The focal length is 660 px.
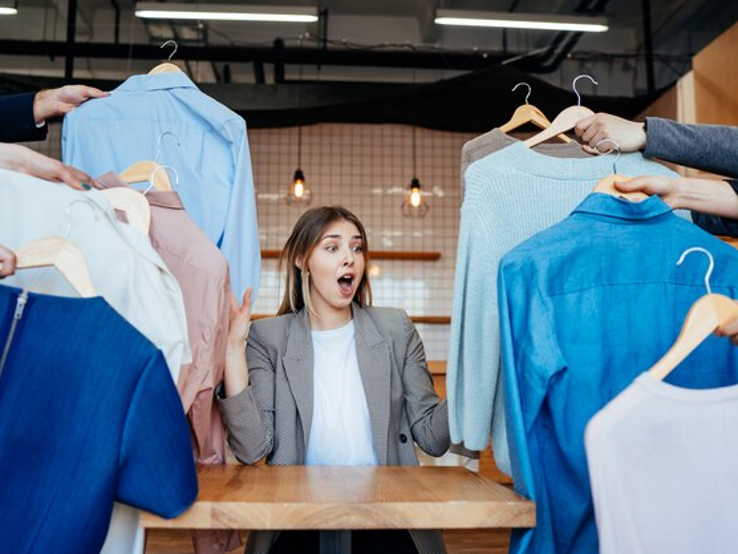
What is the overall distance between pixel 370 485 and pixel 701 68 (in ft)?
16.2

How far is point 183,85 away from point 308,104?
3786 mm

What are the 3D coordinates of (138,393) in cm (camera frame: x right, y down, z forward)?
(-43, 22, 123)

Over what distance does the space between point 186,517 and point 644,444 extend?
2.86 feet

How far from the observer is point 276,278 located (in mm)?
7439

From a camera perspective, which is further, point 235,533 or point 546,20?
point 546,20

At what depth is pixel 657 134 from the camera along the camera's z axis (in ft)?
5.74

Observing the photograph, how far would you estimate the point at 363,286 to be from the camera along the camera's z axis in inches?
96.0

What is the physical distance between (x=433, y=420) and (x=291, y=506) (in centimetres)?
89

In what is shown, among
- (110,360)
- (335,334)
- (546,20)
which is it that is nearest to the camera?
(110,360)

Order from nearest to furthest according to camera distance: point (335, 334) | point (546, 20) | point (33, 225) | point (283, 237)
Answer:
point (33, 225) → point (335, 334) → point (546, 20) → point (283, 237)

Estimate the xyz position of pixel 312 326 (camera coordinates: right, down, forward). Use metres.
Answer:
(-0.20, 0.18, 2.37)

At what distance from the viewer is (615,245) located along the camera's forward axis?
1.49 meters

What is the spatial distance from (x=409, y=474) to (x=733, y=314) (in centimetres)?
83

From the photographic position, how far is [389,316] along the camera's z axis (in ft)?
7.68

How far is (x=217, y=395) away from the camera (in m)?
1.93

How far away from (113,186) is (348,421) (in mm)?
1006

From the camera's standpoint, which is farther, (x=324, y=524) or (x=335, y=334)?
(x=335, y=334)

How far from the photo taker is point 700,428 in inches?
46.1

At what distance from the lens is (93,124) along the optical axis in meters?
2.30

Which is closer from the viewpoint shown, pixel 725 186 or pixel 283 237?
pixel 725 186

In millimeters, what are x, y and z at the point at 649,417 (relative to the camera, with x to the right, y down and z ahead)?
(487, 244, 1147)

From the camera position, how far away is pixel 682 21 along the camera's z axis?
6856 mm
